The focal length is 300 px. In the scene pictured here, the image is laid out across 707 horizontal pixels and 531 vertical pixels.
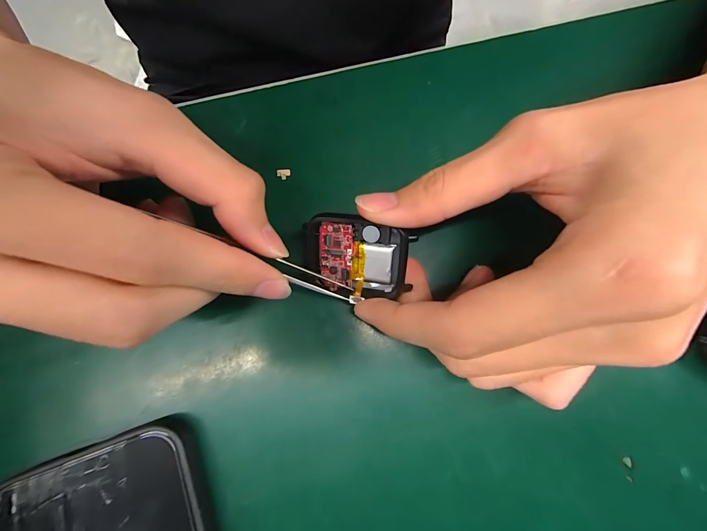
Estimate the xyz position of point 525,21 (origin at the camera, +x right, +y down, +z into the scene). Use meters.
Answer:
(0.625, -0.888, 1.102)

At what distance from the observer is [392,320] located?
11.4cm

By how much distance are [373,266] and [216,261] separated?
0.062 m

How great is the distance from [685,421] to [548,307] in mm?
133

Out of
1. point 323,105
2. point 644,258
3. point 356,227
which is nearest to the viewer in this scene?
point 644,258

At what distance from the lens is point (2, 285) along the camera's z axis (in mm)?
77

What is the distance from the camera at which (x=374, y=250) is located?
0.128 meters

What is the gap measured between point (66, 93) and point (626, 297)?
0.163 metres

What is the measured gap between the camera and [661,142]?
87 mm

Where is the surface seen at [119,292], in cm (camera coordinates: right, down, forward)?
(-6.7, 0.8, 8.7)

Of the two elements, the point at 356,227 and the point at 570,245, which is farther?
the point at 356,227

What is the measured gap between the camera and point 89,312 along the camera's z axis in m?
0.083

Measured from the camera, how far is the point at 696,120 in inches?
3.53

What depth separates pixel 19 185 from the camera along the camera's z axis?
71 millimetres

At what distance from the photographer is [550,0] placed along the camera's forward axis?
1082 mm

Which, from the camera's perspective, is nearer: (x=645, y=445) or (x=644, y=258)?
(x=644, y=258)

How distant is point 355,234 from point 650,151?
0.313 ft

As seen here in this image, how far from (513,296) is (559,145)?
2.11 inches

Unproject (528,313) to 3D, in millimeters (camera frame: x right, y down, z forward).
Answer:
(48, 13, 83)

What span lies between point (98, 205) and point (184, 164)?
2.9 cm

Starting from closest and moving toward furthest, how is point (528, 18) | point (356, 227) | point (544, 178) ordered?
point (544, 178), point (356, 227), point (528, 18)

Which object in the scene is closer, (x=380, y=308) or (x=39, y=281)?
(x=39, y=281)

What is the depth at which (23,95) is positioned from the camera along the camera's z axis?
8.6cm
